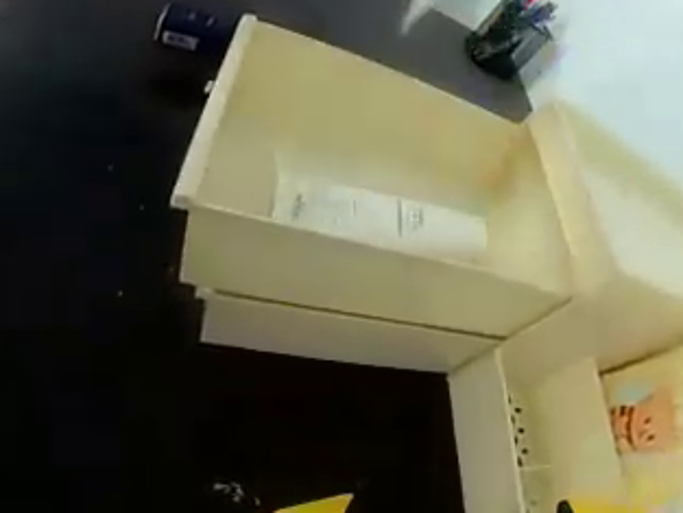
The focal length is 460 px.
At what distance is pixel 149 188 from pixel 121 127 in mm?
58

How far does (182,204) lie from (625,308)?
0.712ft

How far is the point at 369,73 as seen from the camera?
0.242m

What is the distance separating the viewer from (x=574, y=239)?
0.214 metres

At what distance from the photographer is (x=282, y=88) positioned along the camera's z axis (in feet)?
0.806

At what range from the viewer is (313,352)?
256 millimetres

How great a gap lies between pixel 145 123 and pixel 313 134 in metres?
0.130

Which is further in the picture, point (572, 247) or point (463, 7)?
point (463, 7)

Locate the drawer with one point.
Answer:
(358, 234)

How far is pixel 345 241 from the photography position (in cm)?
17.0

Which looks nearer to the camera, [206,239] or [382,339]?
[206,239]

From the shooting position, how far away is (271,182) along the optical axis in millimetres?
238

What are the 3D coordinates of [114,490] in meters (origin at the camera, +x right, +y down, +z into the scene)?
(-0.115, 0.103, 0.180)

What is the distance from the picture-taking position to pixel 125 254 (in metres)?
0.247

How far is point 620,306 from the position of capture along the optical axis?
20.9 centimetres

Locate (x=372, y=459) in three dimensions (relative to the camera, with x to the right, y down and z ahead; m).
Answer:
(0.013, 0.113, 0.242)

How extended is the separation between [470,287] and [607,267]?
0.068 metres
